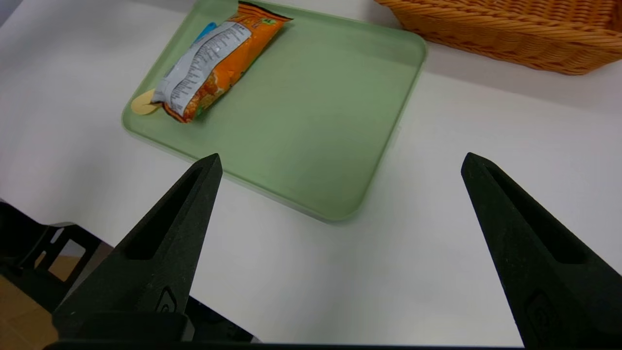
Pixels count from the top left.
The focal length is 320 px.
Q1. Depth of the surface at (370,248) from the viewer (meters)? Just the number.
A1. 0.339

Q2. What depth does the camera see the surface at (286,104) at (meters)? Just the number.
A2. 0.417

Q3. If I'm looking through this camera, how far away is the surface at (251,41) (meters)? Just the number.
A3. 0.416

